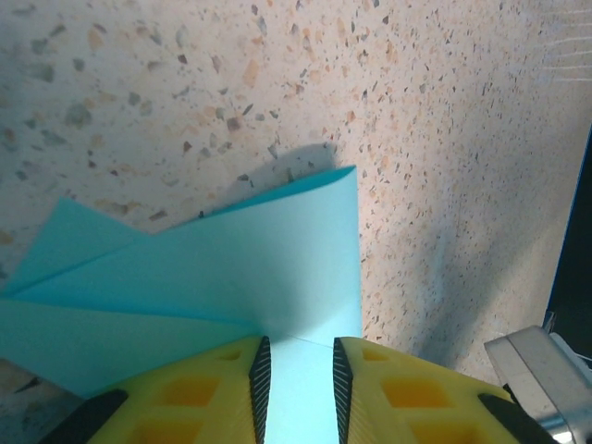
- closest to cam between point (215,79) and point (570,56)? Use a full sentence.
- Of point (215,79) and point (570,56), the shallower in depth is point (215,79).
- How far is point (490,246) from where the picture was taken? Use a full sentence.
- Point (490,246) is at a depth of 9.3 inches.
- Compute the depth of point (573,122) in camera coordinates. Use a full sentence.
- Point (573,122) lies at roughly 14.2 inches from the camera.
- Say how far point (570,56) is from point (322,342). Use a full sentence.
- The straight-line distance between point (570,56) and point (322,342) is 12.6 inches.
- distance from camera to point (381,288)? Use a full sentence.
- Point (381,288) sits 5.5 inches from the camera.
- how far away is point (256,84) from the camera in this shot
Use a full sentence.
- The camera is separated from point (256,84) by 3.1 inches.
